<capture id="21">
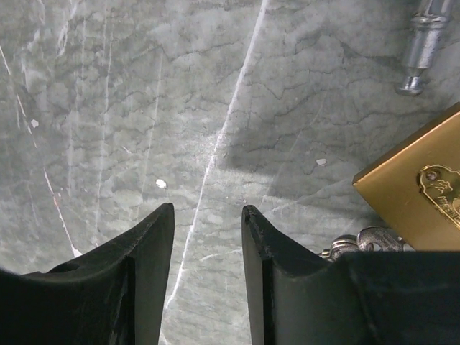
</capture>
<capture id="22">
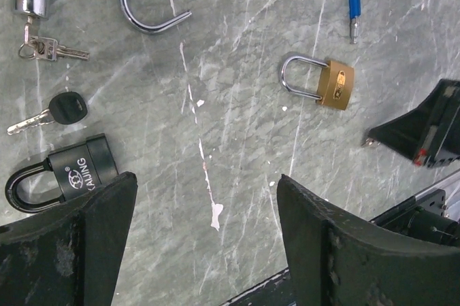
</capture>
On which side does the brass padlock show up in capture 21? Right.
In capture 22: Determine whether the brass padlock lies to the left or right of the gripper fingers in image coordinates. Right.
